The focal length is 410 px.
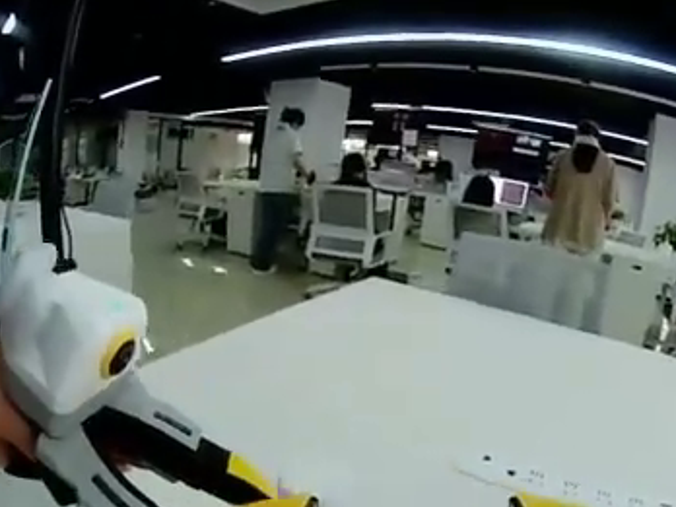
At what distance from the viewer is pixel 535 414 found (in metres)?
0.48

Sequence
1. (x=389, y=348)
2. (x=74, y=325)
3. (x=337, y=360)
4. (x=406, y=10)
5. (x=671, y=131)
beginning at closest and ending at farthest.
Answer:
1. (x=74, y=325)
2. (x=337, y=360)
3. (x=389, y=348)
4. (x=406, y=10)
5. (x=671, y=131)

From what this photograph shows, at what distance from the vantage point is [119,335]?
169 millimetres

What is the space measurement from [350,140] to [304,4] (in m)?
2.38

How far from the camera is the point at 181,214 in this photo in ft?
15.70

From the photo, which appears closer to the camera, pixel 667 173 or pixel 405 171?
pixel 405 171

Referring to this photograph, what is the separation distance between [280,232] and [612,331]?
117.14 inches

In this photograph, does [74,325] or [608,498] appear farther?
[608,498]

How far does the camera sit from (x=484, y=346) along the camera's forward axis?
71.0 cm

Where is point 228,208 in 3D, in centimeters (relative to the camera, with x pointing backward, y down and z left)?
(-444.5, -51.4, 122.2)

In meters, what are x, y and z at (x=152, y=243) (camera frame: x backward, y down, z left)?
(-4.653, -0.180, 2.269)

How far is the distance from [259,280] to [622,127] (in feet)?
16.69

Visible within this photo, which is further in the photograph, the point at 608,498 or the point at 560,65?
the point at 560,65

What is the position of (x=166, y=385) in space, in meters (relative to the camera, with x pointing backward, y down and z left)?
(-0.506, 0.169, 0.241)

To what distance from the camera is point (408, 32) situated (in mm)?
3804

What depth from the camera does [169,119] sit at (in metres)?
5.25

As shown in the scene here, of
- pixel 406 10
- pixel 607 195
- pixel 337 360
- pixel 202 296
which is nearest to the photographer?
pixel 337 360

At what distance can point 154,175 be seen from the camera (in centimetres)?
535.8

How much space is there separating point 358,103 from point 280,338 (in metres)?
5.36

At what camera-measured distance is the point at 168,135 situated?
527.1 cm

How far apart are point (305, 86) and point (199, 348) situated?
5.15m

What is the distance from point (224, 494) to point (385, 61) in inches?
223.61

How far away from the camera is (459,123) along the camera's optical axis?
16.410 ft
